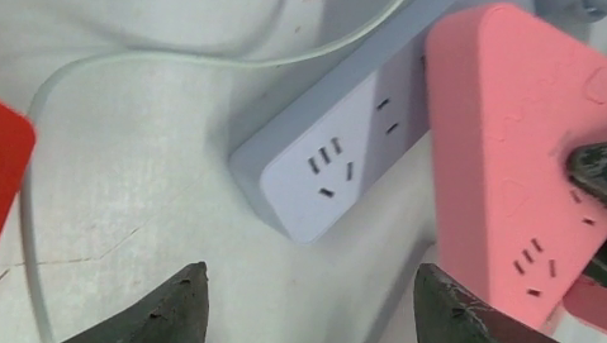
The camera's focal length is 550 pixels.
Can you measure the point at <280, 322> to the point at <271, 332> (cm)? I get 0.6 centimetres.
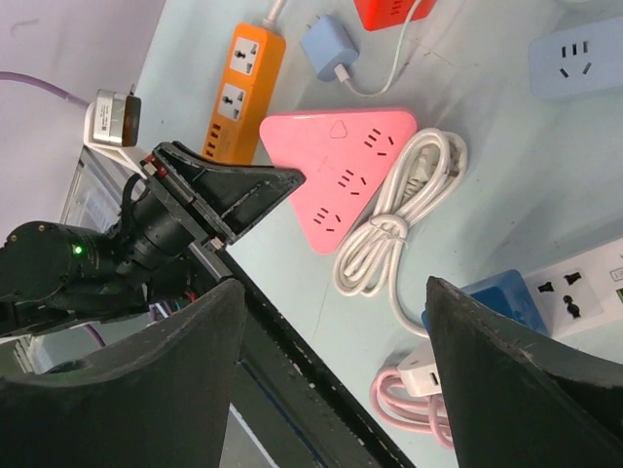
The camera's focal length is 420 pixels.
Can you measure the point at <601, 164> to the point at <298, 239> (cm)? I get 28.6 centimetres.
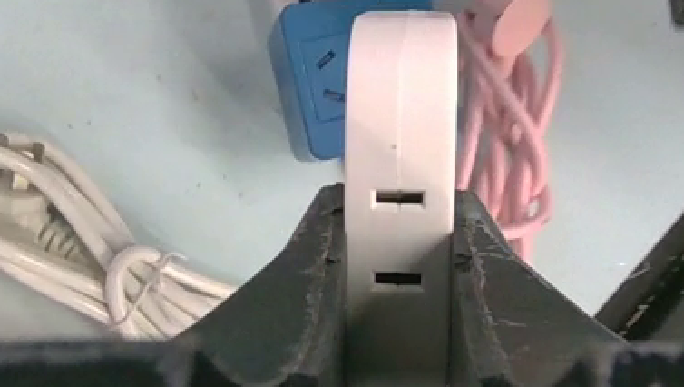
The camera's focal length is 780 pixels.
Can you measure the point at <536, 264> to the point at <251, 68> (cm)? I get 17.4 centimetres.
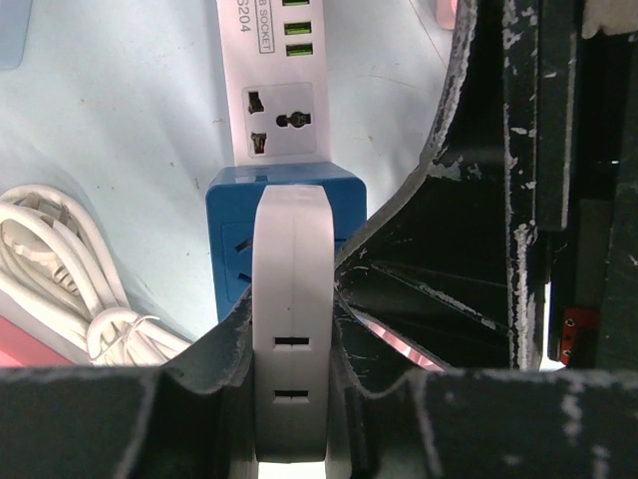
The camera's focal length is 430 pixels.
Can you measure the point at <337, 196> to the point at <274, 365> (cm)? I get 8.0 centimetres.
